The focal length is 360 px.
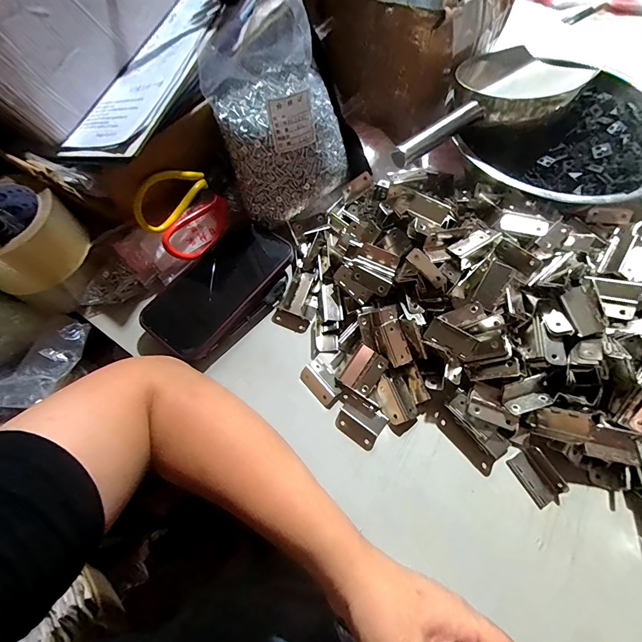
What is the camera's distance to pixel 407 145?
34.3 centimetres

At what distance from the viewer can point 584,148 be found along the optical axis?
14.58 inches

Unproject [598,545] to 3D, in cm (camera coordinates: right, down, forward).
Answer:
(21.8, 17.7, 28.1)

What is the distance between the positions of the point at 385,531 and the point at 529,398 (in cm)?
16.6

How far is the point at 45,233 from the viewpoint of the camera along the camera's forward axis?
11.91 inches

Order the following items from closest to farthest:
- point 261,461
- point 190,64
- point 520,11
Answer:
point 261,461 → point 190,64 → point 520,11

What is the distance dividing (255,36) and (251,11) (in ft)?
0.075

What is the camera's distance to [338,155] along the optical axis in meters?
0.407

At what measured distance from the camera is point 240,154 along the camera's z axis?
359 mm

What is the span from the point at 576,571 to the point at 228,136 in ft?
1.569

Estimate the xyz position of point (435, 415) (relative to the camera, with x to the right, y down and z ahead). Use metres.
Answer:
(0.106, 0.087, 0.332)

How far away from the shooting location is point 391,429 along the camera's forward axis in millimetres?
326

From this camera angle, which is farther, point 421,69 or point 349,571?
point 421,69

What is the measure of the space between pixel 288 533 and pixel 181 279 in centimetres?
26.9

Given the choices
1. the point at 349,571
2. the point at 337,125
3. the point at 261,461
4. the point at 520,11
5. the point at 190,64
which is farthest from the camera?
the point at 520,11

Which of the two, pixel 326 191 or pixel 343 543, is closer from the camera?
pixel 343 543

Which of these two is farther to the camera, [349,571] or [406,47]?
[406,47]

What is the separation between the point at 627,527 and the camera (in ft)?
0.938

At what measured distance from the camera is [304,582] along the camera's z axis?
1.485ft

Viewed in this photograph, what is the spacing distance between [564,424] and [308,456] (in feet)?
0.707

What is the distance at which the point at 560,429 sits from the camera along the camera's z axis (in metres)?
0.294

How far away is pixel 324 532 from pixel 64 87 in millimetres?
463

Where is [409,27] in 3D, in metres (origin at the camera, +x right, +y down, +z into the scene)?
(0.094, -0.312, 0.381)
